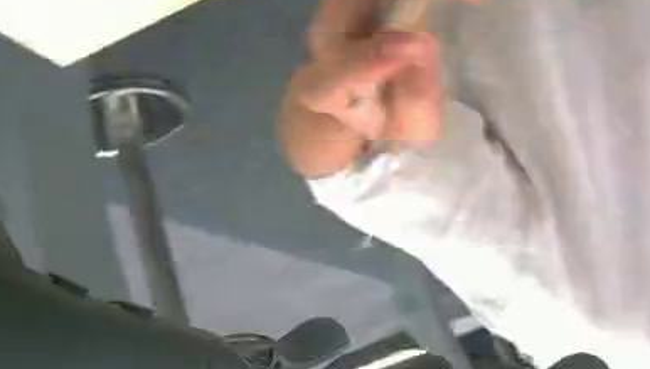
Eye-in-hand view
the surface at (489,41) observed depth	0.57 m
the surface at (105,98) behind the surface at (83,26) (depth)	1.46 m
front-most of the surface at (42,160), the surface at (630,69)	The surface at (630,69)
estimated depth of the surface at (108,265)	1.46 m
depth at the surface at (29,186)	1.37 m
